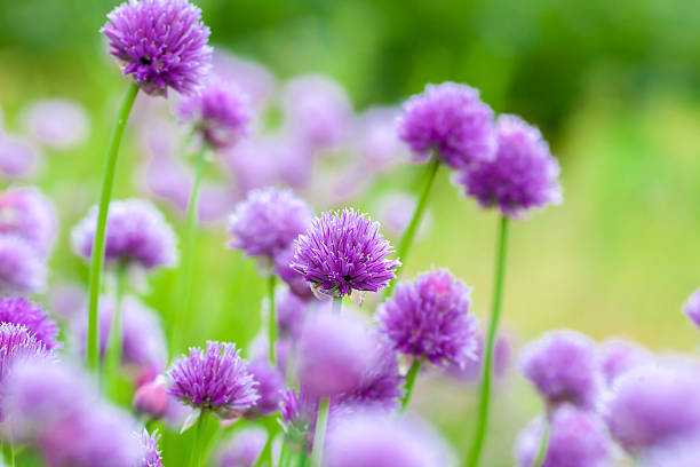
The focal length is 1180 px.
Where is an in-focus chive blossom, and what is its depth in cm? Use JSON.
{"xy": [430, 323], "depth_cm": 36.4}
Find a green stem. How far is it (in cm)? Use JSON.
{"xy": [102, 224], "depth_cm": 36.3}
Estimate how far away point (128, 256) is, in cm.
47.7
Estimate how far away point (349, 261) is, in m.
0.340
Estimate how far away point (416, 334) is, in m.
0.363
